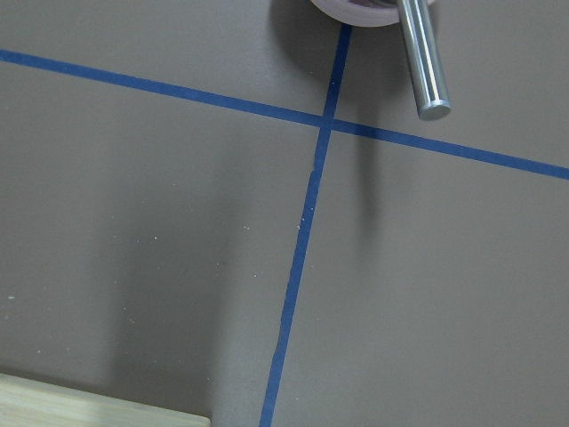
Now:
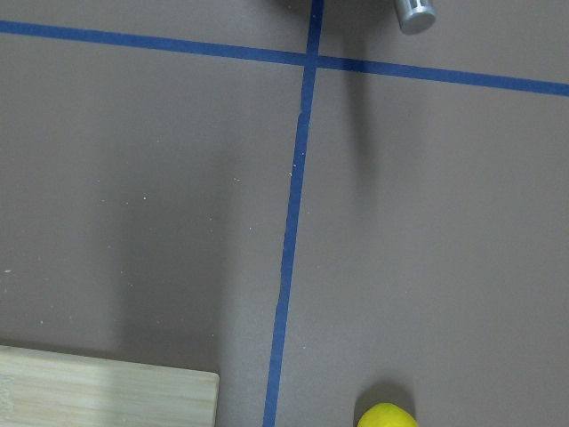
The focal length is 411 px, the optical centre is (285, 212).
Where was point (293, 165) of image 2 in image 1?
[302, 218]
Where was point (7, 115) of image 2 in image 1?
[31, 146]
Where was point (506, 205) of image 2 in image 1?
[499, 274]
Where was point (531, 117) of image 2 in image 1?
[527, 195]
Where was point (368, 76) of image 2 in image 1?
[379, 142]
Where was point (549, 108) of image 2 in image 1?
[544, 187]
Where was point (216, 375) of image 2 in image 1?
[208, 420]
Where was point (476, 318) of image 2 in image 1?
[465, 382]
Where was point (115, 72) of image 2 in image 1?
[140, 116]
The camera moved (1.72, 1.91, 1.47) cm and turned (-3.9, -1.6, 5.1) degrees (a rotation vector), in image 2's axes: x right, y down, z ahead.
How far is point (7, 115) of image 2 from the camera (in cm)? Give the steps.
In image 1: (31, 146)
Lens distortion: small
Without the rotation = (31, 146) rotated by (3.9, 1.6, -5.1) degrees = (38, 141)
Disparity in x = 38 - 7 = 31 px
Pixels from centre = 38 - 285 = -247 px
Depth = (focal length * move right - pixels from centre * move ahead) / disparity = (411 * 1.72 - (-247) * 1.47) / 31 = (706.92 - (-363.09)) / 31 = 1070.01 / 31 = 34.5 cm
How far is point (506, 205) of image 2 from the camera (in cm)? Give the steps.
In image 1: (499, 274)
Lens distortion: small
Without the rotation = (499, 274) rotated by (3.9, 1.6, -5.1) degrees = (516, 227)
Disparity in y = 227 - 205 = 22 px
Pixels from centre = 227 - 212 = 15 px
Depth = (focal length * move down - pixels from centre * move ahead) / disparity = (411 * 1.91 - 15 * 1.47) / 22 = (785.01 - 22.05) / 22 = 762.96 / 22 = 34.7 cm
